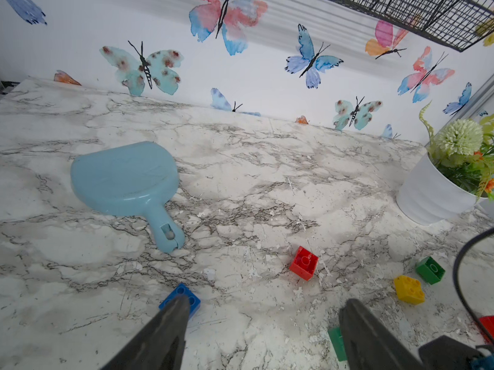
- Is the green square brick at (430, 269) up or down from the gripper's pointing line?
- It's down.
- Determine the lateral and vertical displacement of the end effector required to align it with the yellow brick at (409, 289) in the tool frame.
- You'd move 22.4 centimetres right and 18.4 centimetres down.
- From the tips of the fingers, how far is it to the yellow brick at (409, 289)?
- Around 32.8 centimetres, I'd say.
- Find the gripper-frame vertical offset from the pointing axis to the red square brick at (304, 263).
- Move 14.1 centimetres down.
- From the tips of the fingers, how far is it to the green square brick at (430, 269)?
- Around 38.8 centimetres, I'd say.
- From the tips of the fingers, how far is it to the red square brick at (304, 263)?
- Around 22.5 centimetres, I'd say.
